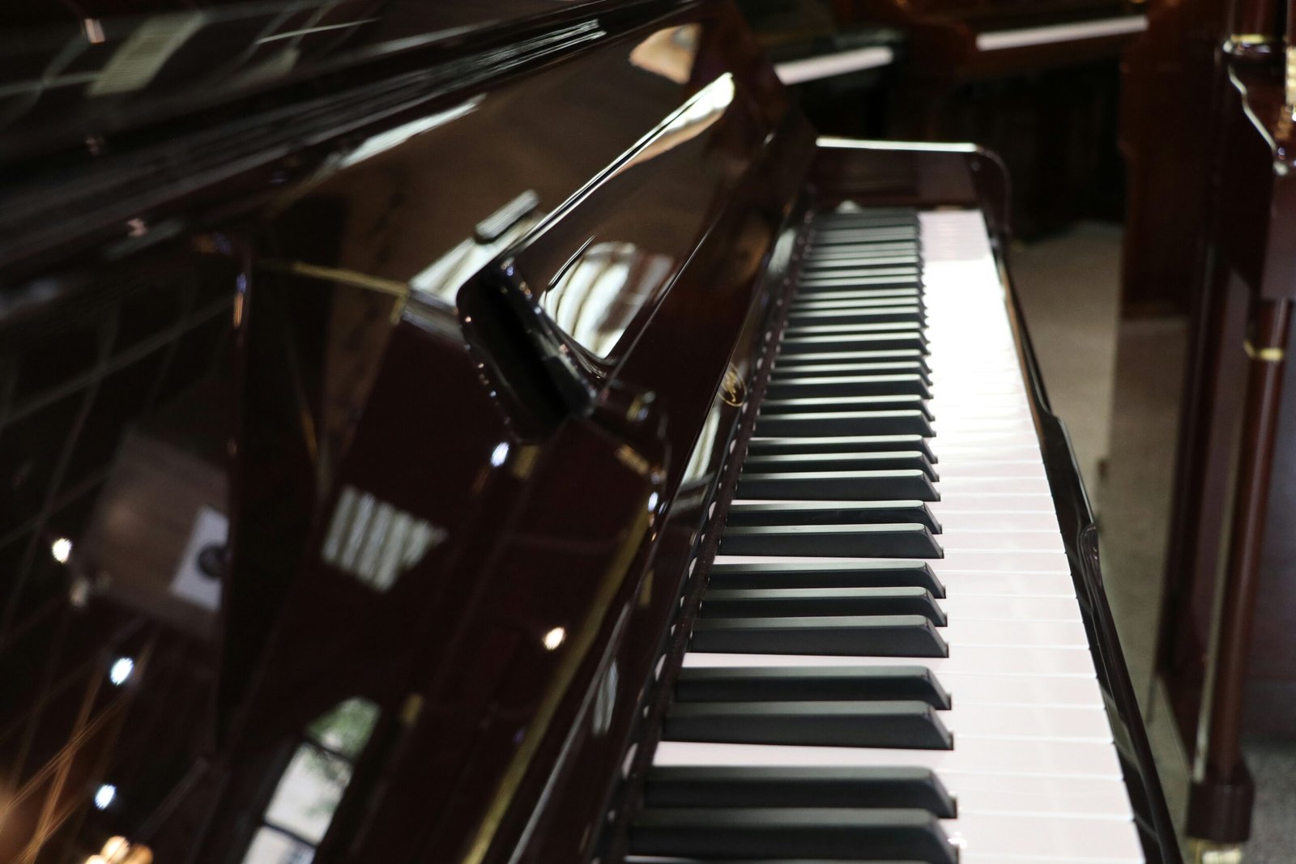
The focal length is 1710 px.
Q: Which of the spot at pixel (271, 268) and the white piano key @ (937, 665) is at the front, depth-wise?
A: spot at pixel (271, 268)
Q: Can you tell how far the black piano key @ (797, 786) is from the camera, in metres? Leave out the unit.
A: 0.531
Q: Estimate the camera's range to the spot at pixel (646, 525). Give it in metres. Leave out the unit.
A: 0.569
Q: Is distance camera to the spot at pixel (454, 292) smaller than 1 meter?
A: Yes.
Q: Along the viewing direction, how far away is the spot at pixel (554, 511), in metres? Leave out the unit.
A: 0.551
